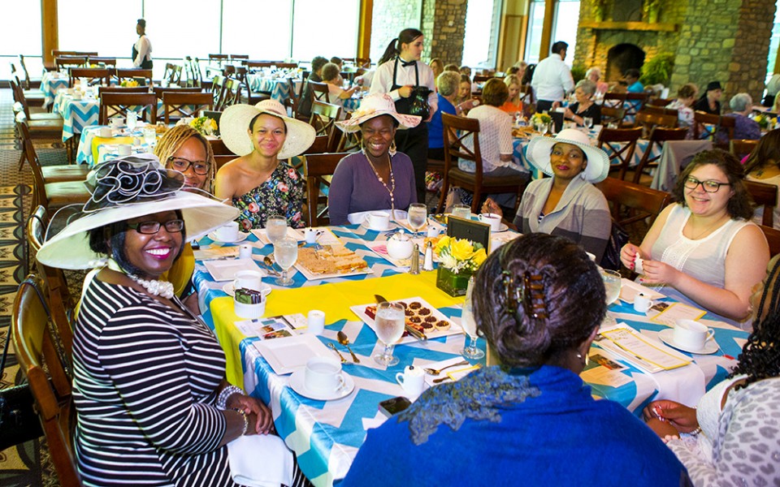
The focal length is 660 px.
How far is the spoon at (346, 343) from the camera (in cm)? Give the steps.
Edges: (338, 331), (355, 362)
Actual span across the view ≈ 9.3 cm
Span in pixels = √((355 - 338)² + (362 - 331)²) = 35 px
Distance from the camera = focal length · actual span / span in pixels = 660 · 9.3 / 35 = 175.4 cm
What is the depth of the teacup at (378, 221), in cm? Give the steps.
Edges: (366, 221), (389, 221)
Actual span across the view ≈ 9.7 cm
Span in pixels = 389 - 366 = 23 px
Distance from the camera = focal length · actual span / span in pixels = 660 · 9.7 / 23 = 278.3 cm
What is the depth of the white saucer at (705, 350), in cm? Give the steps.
Edges: (658, 338), (720, 347)
Actual span across the view ≈ 17.5 cm
Span in pixels = √((720 - 658)² + (347 - 338)²) = 63 px
Distance from the camera = focal length · actual span / span in pixels = 660 · 17.5 / 63 = 183.3 cm
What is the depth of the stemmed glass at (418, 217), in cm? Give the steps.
Edges: (415, 203), (415, 232)
Actual span across the view ≈ 11.6 cm
Span in pixels = 232 - 203 = 29 px
Distance from the camera = focal length · actual span / span in pixels = 660 · 11.6 / 29 = 264.0 cm
